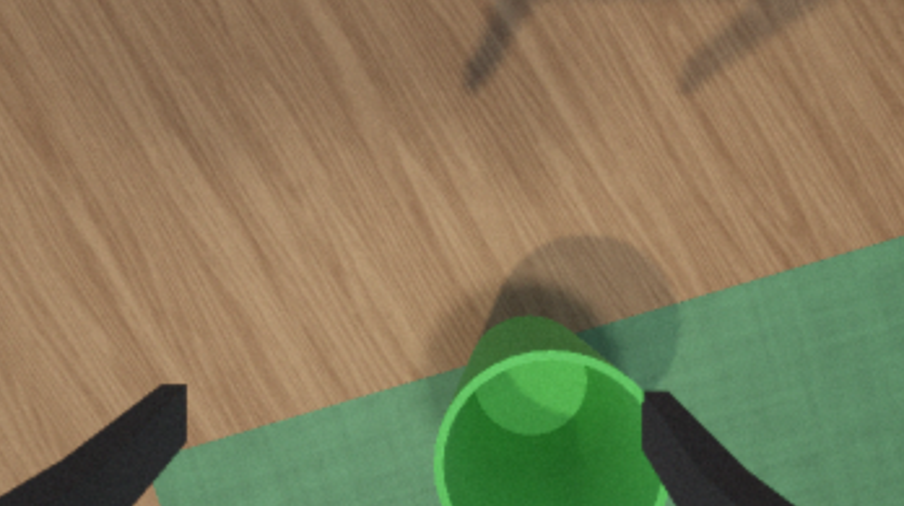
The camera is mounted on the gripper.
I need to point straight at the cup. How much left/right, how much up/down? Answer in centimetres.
4.6 centimetres right / 8.5 centimetres down
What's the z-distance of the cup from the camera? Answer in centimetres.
30.3 centimetres
